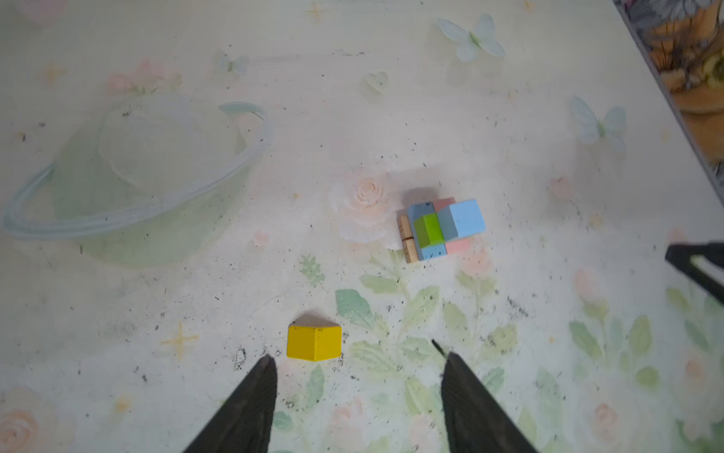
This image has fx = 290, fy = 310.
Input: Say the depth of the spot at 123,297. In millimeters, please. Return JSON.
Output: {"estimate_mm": 290}
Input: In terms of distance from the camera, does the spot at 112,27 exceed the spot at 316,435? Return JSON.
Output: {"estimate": true}
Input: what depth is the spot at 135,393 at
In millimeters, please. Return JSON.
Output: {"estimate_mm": 276}
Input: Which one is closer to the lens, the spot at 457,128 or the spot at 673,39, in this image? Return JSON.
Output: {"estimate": "spot at 457,128"}
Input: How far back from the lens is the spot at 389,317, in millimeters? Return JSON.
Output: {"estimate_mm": 331}
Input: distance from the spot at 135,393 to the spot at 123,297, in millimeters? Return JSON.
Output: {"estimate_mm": 84}
